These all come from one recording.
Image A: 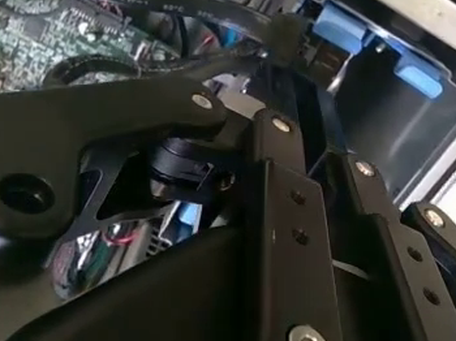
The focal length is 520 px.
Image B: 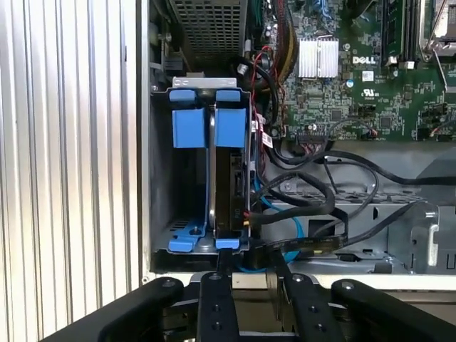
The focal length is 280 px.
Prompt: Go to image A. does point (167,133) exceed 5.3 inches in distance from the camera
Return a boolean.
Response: False

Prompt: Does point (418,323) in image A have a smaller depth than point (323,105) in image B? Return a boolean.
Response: True

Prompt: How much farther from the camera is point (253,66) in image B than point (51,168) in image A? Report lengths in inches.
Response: 5.8 inches

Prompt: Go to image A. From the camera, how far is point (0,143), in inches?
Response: 3.1 inches

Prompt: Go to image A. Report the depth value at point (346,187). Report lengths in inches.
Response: 4.7 inches

